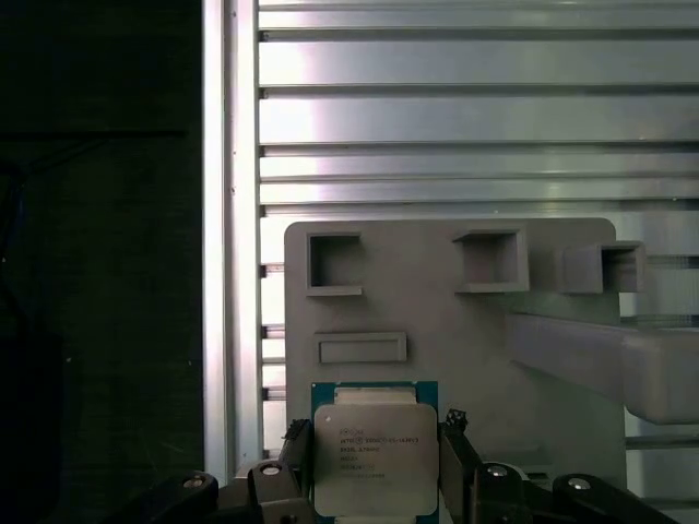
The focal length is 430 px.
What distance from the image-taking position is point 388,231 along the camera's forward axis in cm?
28.1

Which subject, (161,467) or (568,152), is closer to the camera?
(568,152)

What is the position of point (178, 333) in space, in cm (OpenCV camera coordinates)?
(-43.8, 17.0, 111.7)

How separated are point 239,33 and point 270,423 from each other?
0.858ft

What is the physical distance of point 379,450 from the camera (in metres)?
0.148

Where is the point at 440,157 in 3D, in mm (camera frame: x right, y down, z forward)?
(62, -74, 291)

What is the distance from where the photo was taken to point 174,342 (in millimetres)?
1116

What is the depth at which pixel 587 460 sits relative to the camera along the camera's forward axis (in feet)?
0.909

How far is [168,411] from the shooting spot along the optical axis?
3.632 ft

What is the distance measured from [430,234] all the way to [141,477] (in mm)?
1153

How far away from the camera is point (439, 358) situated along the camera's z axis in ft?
0.910

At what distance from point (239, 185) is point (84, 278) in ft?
3.426

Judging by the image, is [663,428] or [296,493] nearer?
[296,493]

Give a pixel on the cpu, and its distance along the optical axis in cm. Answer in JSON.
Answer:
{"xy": [375, 459], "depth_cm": 14.8}

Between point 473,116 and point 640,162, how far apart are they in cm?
11.9

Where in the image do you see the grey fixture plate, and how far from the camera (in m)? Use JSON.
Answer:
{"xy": [437, 328], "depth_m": 0.278}

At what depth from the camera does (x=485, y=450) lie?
275mm

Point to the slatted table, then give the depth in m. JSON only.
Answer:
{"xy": [437, 109], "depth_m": 0.292}

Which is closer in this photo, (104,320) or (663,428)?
(663,428)

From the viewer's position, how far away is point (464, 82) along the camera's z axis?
0.293 meters
